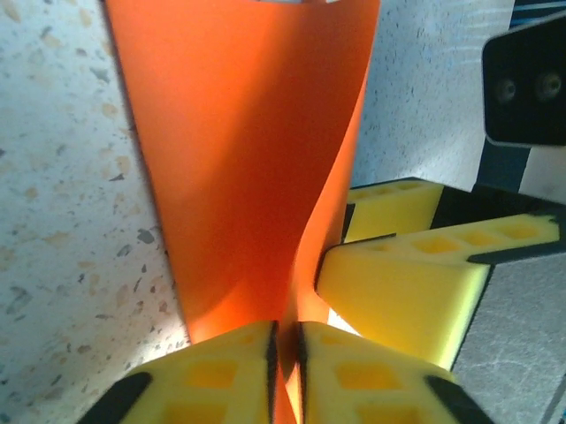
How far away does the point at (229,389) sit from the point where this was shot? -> About 5.8cm
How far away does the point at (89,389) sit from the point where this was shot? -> About 7.9cm
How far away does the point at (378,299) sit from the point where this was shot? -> About 8.7cm
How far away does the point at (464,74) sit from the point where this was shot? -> About 31.9cm
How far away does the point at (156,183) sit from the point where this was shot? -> About 7.9cm
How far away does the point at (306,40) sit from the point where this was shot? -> About 9.6cm
